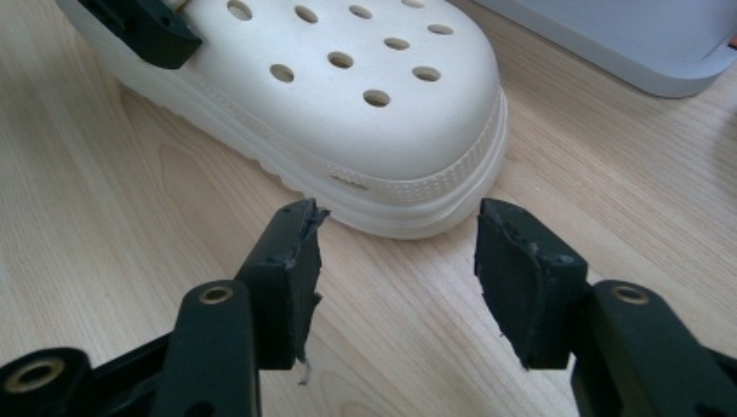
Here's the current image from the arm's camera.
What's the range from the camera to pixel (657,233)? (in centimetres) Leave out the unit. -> 15.6
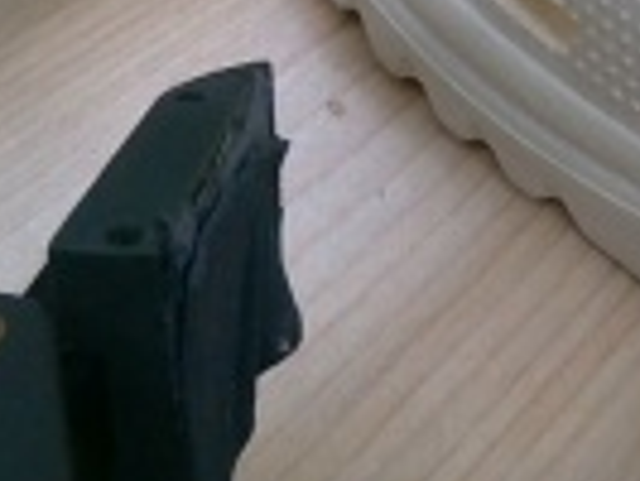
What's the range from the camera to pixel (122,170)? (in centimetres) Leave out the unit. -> 8.6
